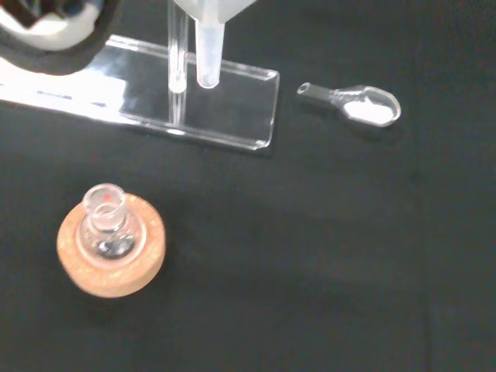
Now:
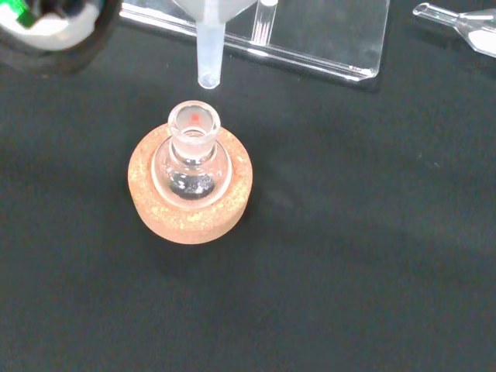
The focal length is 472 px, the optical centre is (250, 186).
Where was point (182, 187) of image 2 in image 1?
[104, 250]
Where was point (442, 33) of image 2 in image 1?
[323, 106]
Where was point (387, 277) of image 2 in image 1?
[281, 310]
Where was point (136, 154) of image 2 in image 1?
[63, 226]
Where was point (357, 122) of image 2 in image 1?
[255, 183]
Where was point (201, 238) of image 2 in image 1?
[123, 291]
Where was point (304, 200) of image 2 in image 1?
[211, 252]
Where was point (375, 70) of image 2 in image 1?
[268, 140]
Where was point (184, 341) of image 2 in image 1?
out of view
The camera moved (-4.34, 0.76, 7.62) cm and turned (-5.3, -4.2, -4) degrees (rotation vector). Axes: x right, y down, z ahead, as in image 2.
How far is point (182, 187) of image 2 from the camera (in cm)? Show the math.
In image 1: (104, 250)
Lens distortion: small
Corrected for the turn = (104, 250) rotated by (5.3, 4.2, 4) degrees = (140, 196)
Parallax in x = 140 − 182 = -42 px
Pixels from centre = 140 − 250 = -110 px
Depth = (focal length × move right − pixels from centre × move ahead) ÷ parallax = (472 × (-4.34) − (-110) × 7.62) ÷ (-42) = (-2048.48 − (-838.2)) ÷ (-42) = -1210.28 ÷ (-42) = 28.8 cm
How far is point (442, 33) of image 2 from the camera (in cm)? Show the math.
In image 1: (323, 106)
Lens distortion: small
Corrected for the turn = (323, 106) rotated by (5.3, 4.2, 4) degrees = (368, 65)
Parallax in x = 368 − 442 = -74 px
Pixels from centre = 368 − 250 = 118 px
Depth = (focal length × move right − pixels from centre × move ahead) ÷ parallax = (472 × (-4.34) − 118 × 7.62) ÷ (-74) = (-2048.48 − 899.16) ÷ (-74) = -2947.64 ÷ (-74) = 39.8 cm
